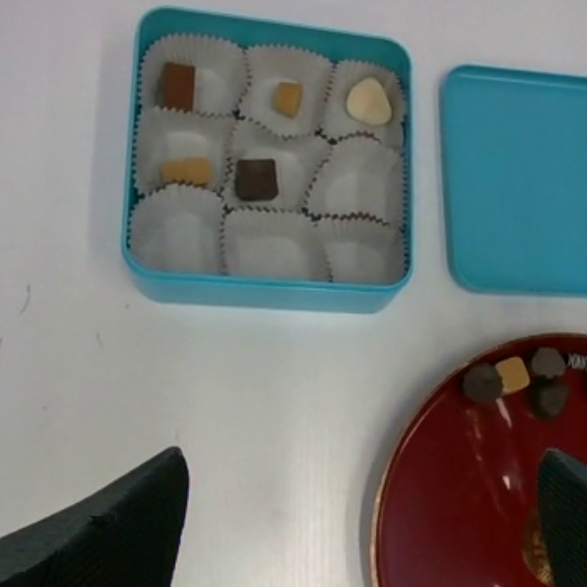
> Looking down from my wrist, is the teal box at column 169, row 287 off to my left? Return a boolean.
true
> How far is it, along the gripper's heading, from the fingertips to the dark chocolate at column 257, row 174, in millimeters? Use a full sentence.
Measured along the approach axis, the fingertips are short of the dark chocolate at column 257, row 174 by 327 millimeters.
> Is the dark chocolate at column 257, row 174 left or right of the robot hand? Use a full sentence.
Aligning the TCP with the dark chocolate at column 257, row 174 requires a shift to the left.
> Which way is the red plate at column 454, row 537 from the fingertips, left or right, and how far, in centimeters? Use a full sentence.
The lateral offset of the red plate at column 454, row 537 from the gripper fingertips is 6.0 centimeters right.
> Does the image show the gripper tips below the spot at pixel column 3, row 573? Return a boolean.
False.
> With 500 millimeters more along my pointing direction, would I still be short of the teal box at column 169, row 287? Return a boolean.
false
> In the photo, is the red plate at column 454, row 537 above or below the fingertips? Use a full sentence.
The red plate at column 454, row 537 appears below the fingertips in the photo.
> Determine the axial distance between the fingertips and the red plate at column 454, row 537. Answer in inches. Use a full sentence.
The red plate at column 454, row 537 lies ahead of the gripper tips, along the gripper axis, by 5.3 inches.
